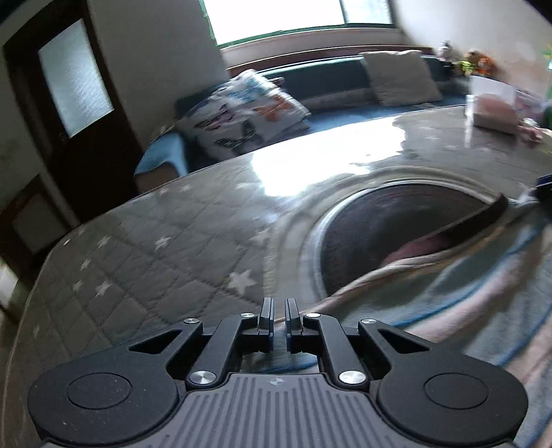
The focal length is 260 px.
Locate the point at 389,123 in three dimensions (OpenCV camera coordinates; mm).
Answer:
(218, -234, 436)

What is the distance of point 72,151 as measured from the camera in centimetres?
152.6

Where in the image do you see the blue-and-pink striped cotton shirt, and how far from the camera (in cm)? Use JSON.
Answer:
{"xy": [459, 293], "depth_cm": 16.3}

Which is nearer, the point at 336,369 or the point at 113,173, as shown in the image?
the point at 336,369

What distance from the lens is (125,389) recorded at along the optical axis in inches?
1.89

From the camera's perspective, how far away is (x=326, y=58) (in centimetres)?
176.2

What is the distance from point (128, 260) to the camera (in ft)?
0.957

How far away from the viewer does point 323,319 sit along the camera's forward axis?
0.108 meters

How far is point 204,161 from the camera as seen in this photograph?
128.7cm

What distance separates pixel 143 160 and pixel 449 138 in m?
1.200

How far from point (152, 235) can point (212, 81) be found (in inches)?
64.25

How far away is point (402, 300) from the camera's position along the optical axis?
173 millimetres

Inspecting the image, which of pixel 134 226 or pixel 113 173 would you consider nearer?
pixel 134 226

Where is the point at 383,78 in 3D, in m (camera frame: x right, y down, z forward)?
(0.764, -1.204, 1.493)

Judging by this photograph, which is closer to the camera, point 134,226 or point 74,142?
point 134,226

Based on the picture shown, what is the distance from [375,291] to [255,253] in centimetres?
12.3

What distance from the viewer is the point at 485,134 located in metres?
0.353

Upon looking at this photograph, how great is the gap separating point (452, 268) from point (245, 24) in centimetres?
266.6
